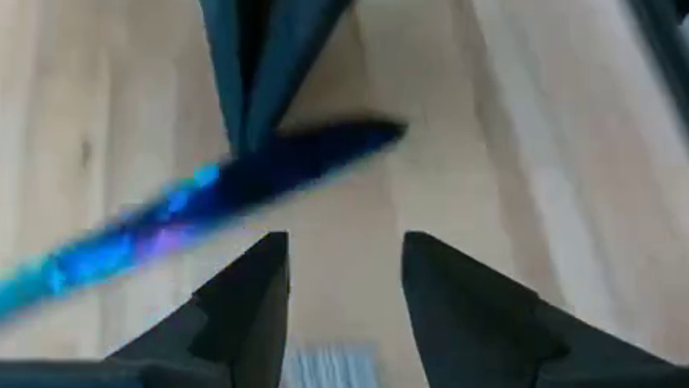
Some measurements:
<question>Estimate the distance from the camera to the spot at pixel (229, 256). No need to be exact. Spell it out.</question>
<answer>one hundred forty-seven millimetres</answer>
<question>ok so the spot at pixel (461, 356) and the spot at pixel (38, 240), which one is further away from the camera in this shot</question>
<answer>the spot at pixel (38, 240)</answer>
<question>How far is the spot at pixel (229, 256) located from the spot at pixel (472, 185)? No need to be exact. Spell it out.</question>
<answer>eighty millimetres</answer>
<question>How far does the spot at pixel (116, 142) lie from the point of view of this shot? No need to be exact. Spell it out.</question>
<answer>one hundred fifty-five millimetres</answer>
